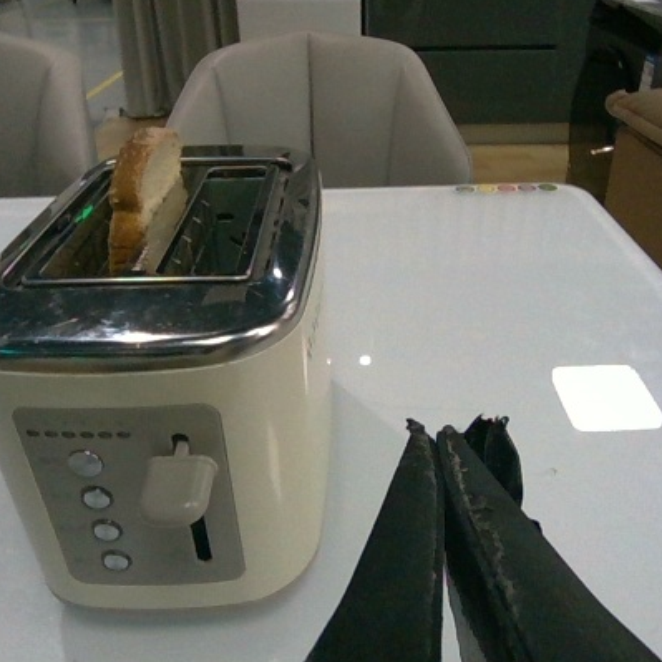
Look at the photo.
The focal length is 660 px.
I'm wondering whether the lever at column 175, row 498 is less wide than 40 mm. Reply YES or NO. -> YES.
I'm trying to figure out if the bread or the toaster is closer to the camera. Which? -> The toaster.
